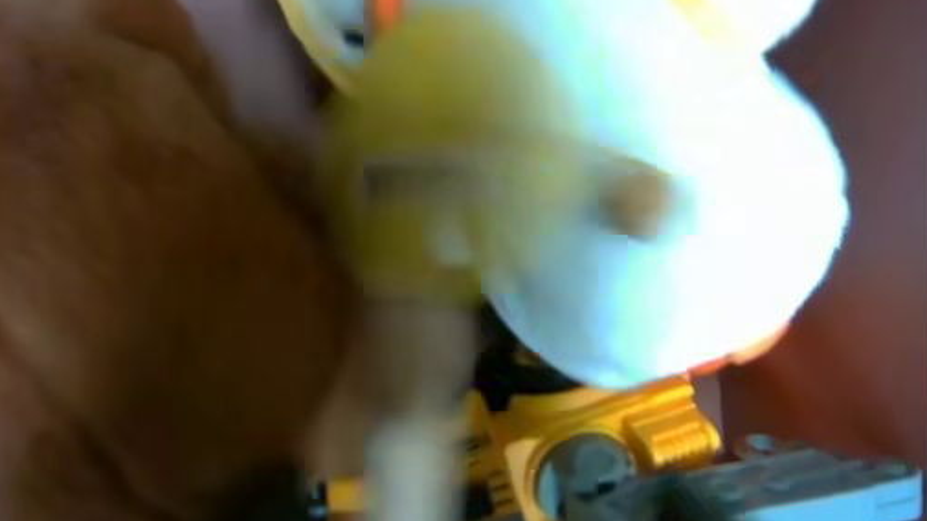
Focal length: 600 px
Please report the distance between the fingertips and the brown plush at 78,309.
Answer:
The straight-line distance between the gripper tips and the brown plush at 78,309 is 6.4 centimeters.
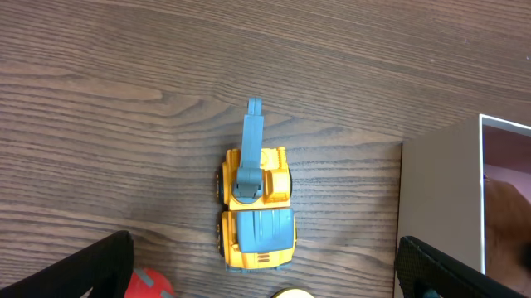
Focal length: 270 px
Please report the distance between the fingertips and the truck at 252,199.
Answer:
The straight-line distance between the gripper tips and the truck at 252,199 is 10.2 centimeters.
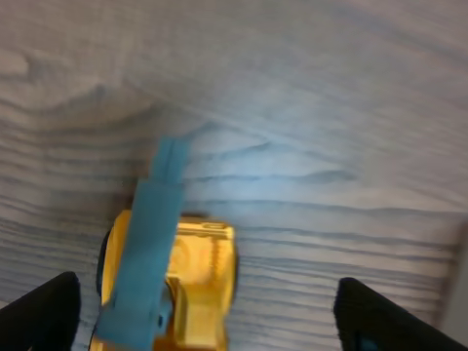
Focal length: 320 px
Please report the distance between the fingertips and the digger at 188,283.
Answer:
The straight-line distance between the gripper tips and the digger at 188,283 is 2.1 centimeters.
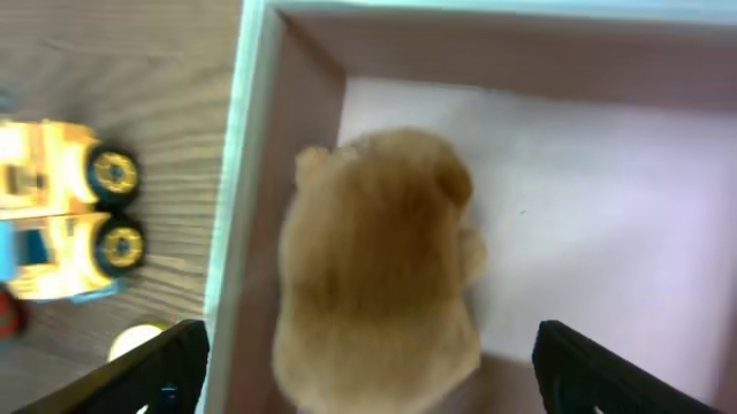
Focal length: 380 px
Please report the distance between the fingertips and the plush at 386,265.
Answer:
The straight-line distance between the gripper tips and the plush at 386,265 is 3.2 centimeters.
